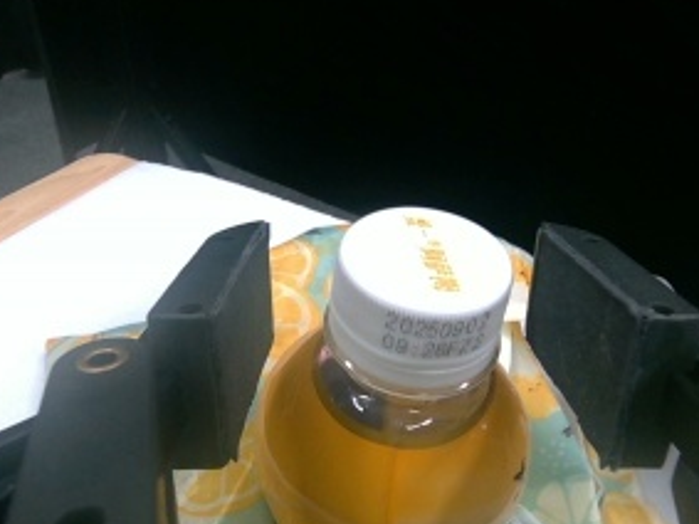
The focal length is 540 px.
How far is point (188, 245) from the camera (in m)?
0.357
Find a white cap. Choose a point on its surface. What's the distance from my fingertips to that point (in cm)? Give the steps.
Where the fingertips would meet: pixel (391, 256), depth ~ 10.8 cm
White cap: pixel (423, 273), depth ~ 8.8 cm
Forward = object depth - fingertip depth = 8.8 - 10.8 = -2.0 cm
Right of the fingertips ~ 0.4 cm
Down from the fingertips ~ 0.4 cm
Total distance = sqrt(forward**2 + right**2 + down**2) = sqrt((-2.0)**2 + 0.4**2 + 0.4**2) = 2.1 cm
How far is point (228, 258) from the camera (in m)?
0.092
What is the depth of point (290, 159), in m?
1.296
